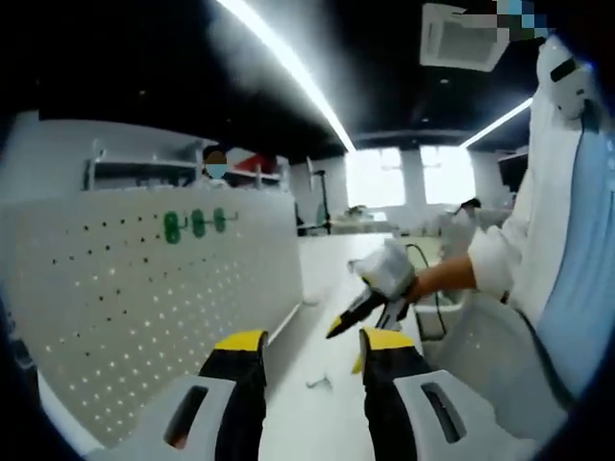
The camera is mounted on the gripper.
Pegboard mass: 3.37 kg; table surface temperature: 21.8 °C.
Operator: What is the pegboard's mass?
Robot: 3.37 kg
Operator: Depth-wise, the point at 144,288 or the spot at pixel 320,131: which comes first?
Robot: the point at 144,288
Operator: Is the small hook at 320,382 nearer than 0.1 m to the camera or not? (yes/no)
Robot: no
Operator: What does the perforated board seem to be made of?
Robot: Probably painted metal.
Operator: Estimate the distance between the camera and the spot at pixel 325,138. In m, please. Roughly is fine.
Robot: approximately 4.6 m
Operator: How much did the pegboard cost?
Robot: Can't tell from the photo.
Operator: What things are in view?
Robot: A white pegboard with green items on it, a white table, grippers with yellow tips, a person's arm, ceiling lights, shelves and bright windows.
